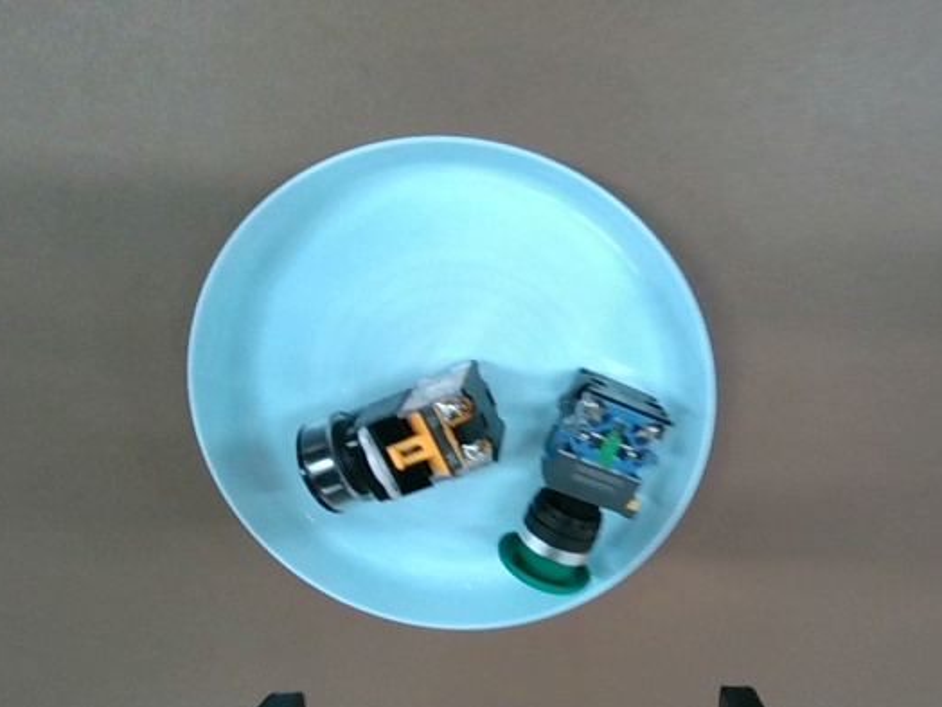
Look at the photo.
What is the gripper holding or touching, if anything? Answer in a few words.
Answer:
Nothing
Could you tell me whether the blue dish at x=340, y=252 would fit into a gap 11 centimetres wide?
Answer:
nope
How far from the camera would you say the green switch at x=588, y=477 is? Say it as you would aloud.
Answer:
twenty-five centimetres
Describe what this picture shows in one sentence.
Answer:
A round light blue plate on a plain brown surface holds two push-button style electrical switches, one with a green cap and one with a black end and orange parts, and two dark gripper tips show at the bottom edge.
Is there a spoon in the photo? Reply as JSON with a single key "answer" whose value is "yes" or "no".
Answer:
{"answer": "no"}
